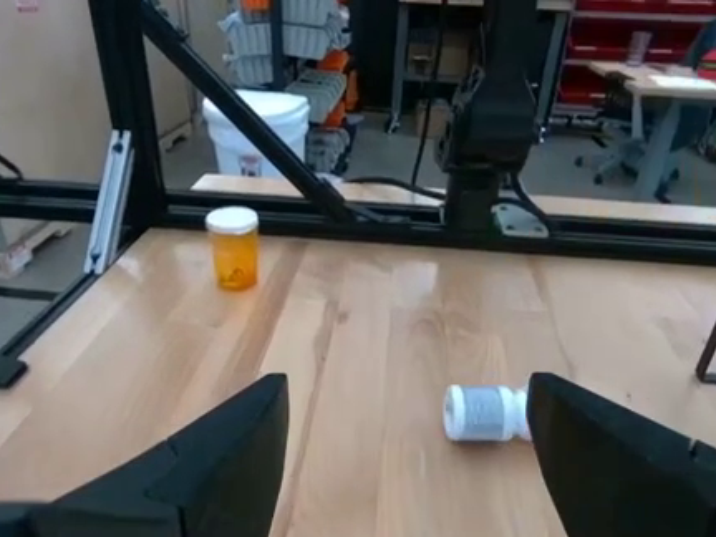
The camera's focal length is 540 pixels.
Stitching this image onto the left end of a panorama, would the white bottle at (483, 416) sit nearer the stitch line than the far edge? Yes
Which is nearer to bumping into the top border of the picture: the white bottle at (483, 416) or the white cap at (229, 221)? The white cap
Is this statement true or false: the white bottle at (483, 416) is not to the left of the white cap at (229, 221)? True
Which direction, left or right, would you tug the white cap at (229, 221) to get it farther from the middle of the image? Left
